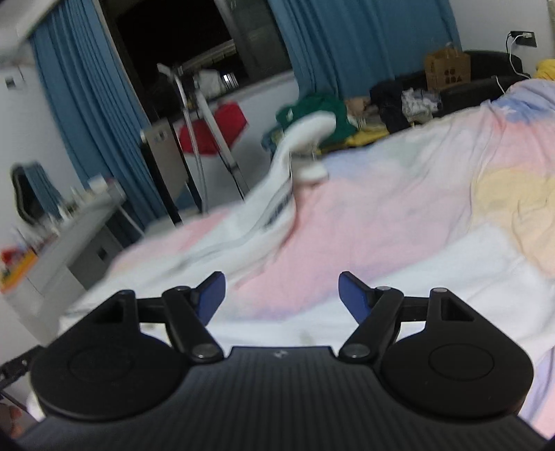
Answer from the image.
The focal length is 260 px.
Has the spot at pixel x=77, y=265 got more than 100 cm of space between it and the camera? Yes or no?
Yes.
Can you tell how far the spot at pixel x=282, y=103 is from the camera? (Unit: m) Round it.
Somewhere near 1.68 m.
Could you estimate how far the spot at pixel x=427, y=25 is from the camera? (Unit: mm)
Maybe 1197 mm.
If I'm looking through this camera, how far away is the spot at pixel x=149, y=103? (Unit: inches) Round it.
I'd say 72 in.
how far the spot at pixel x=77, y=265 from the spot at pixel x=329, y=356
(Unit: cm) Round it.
I'd say 237 cm.
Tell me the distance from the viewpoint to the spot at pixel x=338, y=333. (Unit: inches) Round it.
I'd say 12 in.
